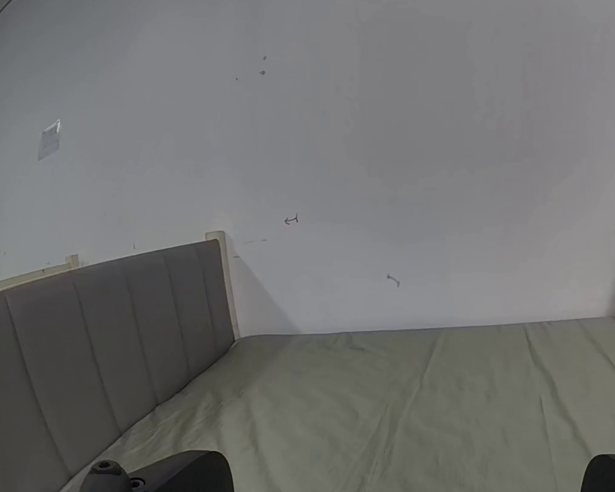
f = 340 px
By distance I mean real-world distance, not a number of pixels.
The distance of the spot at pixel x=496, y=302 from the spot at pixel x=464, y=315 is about 0.121 meters.
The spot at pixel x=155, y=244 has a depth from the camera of 1.359 meters.
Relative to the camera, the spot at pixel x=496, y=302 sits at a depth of 1.022 meters.
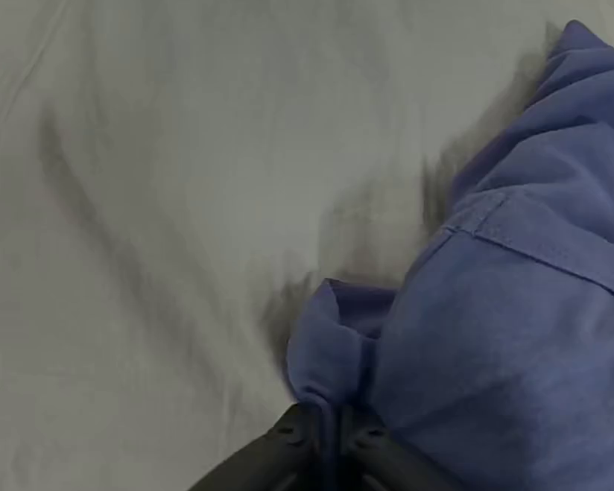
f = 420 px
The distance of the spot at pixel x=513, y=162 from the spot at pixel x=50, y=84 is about 0.174 meters.
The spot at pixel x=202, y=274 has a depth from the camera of 0.127 meters.
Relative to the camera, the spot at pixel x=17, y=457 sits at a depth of 0.106 meters.
